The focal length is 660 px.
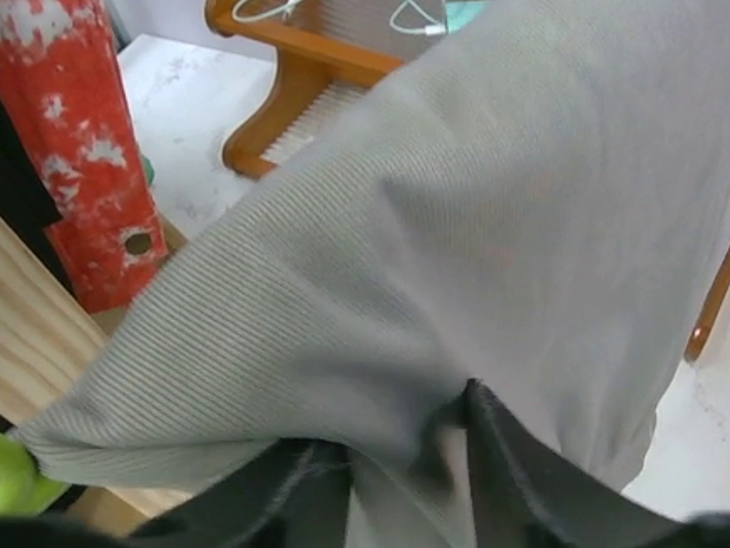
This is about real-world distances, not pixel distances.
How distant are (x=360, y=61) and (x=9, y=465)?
0.485 meters

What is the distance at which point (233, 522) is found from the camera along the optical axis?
77 millimetres

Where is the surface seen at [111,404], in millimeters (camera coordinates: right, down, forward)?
(-36, 19, 96)

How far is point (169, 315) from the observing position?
0.323 feet

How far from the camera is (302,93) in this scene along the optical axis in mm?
741

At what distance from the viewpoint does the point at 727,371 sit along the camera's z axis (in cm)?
49.7

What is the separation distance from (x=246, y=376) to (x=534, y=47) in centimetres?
8.4

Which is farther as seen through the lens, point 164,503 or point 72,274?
point 72,274

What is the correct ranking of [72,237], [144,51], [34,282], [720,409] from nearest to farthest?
[34,282] → [72,237] → [720,409] → [144,51]

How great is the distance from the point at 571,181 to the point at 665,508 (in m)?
0.395

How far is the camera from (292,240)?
10.3 centimetres

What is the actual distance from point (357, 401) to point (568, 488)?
4.1 centimetres

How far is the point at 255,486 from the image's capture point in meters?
0.089

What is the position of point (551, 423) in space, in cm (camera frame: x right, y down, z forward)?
(5.3, 4.2, 17.9)

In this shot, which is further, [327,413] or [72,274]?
[72,274]

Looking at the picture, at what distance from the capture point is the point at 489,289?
134 mm

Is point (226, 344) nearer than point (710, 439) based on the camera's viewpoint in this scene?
Yes

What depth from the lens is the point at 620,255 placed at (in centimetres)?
16.7

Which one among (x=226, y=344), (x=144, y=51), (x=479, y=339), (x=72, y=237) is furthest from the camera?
(x=144, y=51)

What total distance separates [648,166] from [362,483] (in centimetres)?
10.2

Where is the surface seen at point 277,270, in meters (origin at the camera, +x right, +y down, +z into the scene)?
(-0.013, 0.000, 0.101)

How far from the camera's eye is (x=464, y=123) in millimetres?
119

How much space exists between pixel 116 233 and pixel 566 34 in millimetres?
388
